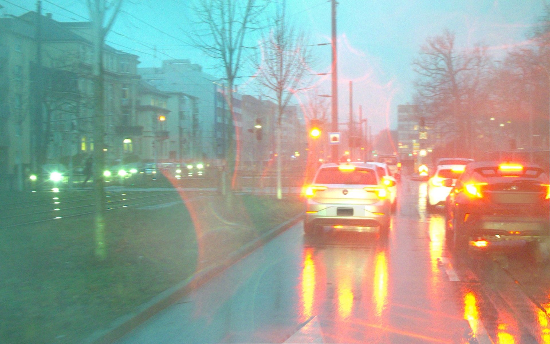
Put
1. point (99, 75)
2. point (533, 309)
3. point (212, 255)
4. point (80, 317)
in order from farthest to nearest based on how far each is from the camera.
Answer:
point (533, 309), point (212, 255), point (99, 75), point (80, 317)

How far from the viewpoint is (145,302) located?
9.48m

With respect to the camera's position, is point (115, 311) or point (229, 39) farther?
point (229, 39)

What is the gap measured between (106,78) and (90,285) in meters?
3.19

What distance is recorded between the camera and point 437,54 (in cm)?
6861

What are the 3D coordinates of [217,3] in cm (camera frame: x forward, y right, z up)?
(2288, -129, 382)

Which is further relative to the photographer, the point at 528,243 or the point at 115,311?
the point at 528,243

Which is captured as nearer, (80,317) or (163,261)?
(80,317)

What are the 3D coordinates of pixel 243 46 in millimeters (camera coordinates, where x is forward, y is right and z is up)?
(22831, -691, 2809)

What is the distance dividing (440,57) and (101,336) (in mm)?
62745

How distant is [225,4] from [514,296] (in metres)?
10.3

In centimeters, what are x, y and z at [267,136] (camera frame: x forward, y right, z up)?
(4848, -26, 157)

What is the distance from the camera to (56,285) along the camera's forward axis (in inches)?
434

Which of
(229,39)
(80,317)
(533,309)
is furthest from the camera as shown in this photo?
(229,39)

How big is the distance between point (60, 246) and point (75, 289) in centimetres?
541

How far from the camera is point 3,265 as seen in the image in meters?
13.2

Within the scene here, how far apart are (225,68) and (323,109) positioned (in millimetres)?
27545

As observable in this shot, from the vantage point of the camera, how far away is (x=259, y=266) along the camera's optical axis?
44.8ft

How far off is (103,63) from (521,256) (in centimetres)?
717

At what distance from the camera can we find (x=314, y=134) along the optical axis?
4962 cm

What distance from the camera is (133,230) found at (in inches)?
771

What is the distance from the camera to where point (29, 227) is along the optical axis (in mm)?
20287

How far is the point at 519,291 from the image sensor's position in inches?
605
